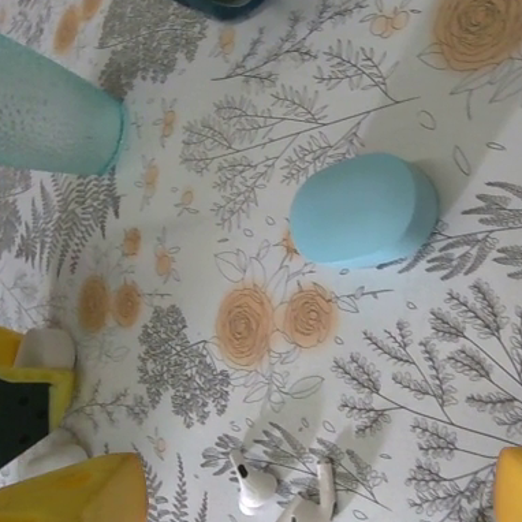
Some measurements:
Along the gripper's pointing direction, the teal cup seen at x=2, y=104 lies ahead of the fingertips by 23.0 centimetres.
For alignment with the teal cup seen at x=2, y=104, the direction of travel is left.
